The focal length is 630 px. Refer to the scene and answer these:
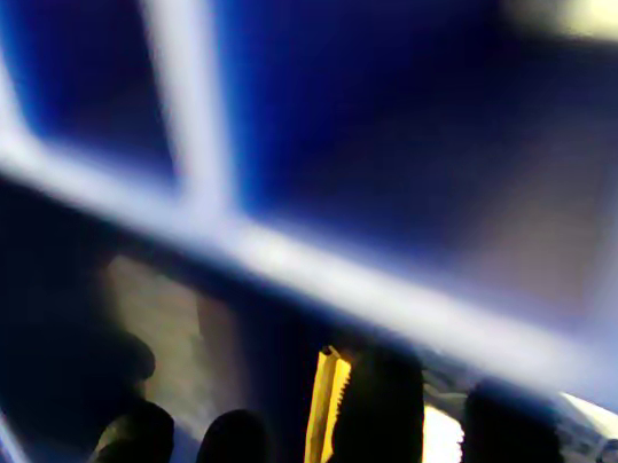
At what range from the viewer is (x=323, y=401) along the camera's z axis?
8.90 inches

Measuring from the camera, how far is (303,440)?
24.2 centimetres

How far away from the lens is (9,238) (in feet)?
0.407

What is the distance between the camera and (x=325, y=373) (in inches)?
8.60

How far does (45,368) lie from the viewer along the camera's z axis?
0.138m

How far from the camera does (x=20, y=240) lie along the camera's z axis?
126 millimetres
